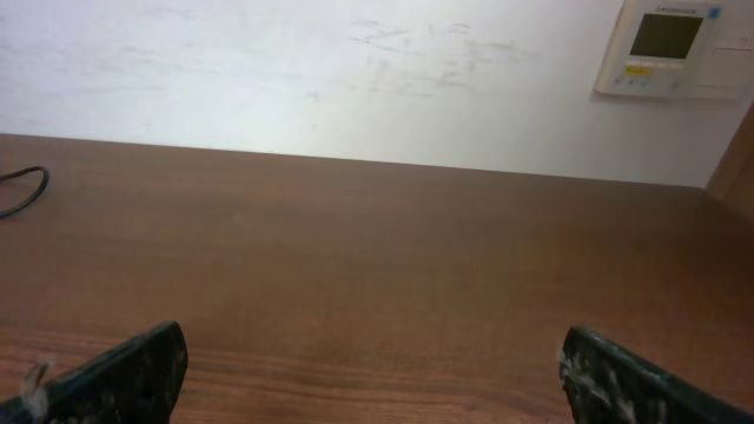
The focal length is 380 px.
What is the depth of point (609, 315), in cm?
36.0
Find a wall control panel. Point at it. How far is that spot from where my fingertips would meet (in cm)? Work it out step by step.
Where the fingertips would meet: at (372, 350), depth ~ 9.5 cm
Wall control panel: at (669, 47), depth ~ 52.9 cm
Forward = object depth - fingertip depth = 52.9 - 9.5 = 43.4 cm
Right of the fingertips ~ 41.4 cm
Down from the fingertips ~ -26.2 cm
Straight-line distance = sqrt(forward**2 + right**2 + down**2) = sqrt(43.4**2 + 41.4**2 + (-26.2)**2) = 65.5 cm
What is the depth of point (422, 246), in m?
0.435
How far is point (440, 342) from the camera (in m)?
0.317
